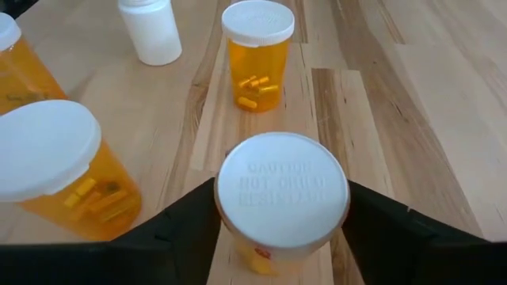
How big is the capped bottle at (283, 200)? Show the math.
Physical size ≈ 4.6 cm
Opposite edges: (245, 140), (316, 250)
Size in the image = √((316 − 245)² + (250 − 140)²) = 131 px
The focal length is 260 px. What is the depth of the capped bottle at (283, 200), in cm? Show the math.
Distance = focal length × physical size ÷ size in the image = 260 × 4.6 ÷ 131 = 9.1 cm
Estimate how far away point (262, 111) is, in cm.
19.9
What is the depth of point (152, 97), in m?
0.208
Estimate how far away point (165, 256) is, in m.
0.055
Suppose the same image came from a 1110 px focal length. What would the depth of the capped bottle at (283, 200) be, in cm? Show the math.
Distance = focal length × physical size ÷ size in the image = 1110 × 4.6 ÷ 131 = 39.0 cm
